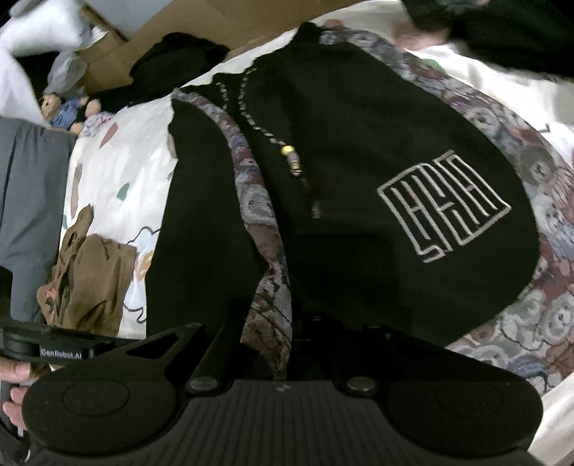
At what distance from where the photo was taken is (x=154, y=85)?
1.711 ft

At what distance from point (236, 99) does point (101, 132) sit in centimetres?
52.6

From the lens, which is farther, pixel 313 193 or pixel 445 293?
pixel 313 193

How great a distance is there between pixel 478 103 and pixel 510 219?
0.11 m

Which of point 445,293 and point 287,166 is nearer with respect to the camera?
point 445,293

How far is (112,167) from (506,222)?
68.9 cm

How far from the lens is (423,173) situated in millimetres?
180

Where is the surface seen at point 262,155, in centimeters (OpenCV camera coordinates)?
(-2.4, -8.9, 26.0)

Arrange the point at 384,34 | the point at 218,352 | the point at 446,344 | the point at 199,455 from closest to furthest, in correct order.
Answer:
1. the point at 199,455
2. the point at 218,352
3. the point at 446,344
4. the point at 384,34

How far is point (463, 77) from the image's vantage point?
196 millimetres

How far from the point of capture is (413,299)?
15.6 centimetres

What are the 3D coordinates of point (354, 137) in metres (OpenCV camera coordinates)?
(0.059, -0.091, 0.213)

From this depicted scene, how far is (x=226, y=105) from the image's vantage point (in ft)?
1.08

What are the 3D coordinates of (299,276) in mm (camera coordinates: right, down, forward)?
(10, 24, 192)

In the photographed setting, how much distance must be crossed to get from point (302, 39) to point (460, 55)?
223mm

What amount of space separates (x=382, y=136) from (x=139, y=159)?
473 mm

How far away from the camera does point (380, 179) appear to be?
7.62 inches

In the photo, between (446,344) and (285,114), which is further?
(285,114)

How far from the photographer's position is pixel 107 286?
12.82 inches

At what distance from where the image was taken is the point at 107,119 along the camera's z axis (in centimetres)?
65.7

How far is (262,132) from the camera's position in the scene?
0.27 m

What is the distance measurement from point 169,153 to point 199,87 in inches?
4.91

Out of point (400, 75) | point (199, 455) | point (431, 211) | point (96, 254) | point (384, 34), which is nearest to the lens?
point (199, 455)
